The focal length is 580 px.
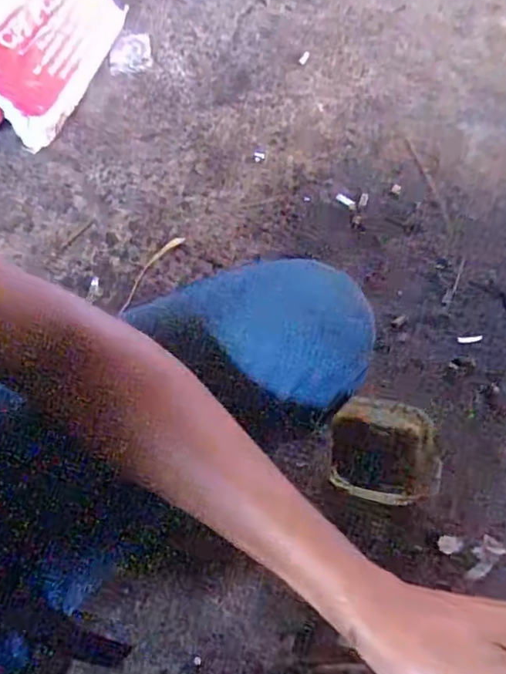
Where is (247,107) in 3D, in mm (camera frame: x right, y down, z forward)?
(-21, -466, 1244)

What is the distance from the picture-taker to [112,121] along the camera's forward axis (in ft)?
3.962

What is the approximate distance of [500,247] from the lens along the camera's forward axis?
3.605ft

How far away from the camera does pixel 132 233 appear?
107.2cm

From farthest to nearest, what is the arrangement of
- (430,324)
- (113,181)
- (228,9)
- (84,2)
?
(228,9)
(84,2)
(113,181)
(430,324)

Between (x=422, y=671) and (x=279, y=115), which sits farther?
(x=279, y=115)

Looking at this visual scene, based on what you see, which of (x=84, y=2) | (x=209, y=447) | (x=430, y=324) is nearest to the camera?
(x=209, y=447)

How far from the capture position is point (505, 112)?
127.7 cm

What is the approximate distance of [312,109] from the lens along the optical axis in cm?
128.0

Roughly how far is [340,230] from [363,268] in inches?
3.51

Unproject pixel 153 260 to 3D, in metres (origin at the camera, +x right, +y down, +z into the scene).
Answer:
(-0.185, -0.137, 1.058)

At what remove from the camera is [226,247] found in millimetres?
1075

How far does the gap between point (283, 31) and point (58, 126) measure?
0.596 m

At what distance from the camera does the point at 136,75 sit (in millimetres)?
1289

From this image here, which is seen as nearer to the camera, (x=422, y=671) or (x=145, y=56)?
(x=422, y=671)

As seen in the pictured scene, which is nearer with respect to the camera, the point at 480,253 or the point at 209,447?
the point at 209,447

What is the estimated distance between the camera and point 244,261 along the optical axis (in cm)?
107.3

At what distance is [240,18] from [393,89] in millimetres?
411

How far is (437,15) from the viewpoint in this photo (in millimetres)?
1475

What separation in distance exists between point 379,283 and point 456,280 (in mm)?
127

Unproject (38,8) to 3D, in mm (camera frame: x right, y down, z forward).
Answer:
(-416, -627, 1122)

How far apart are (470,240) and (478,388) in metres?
0.293

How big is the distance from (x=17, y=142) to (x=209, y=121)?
1.277ft
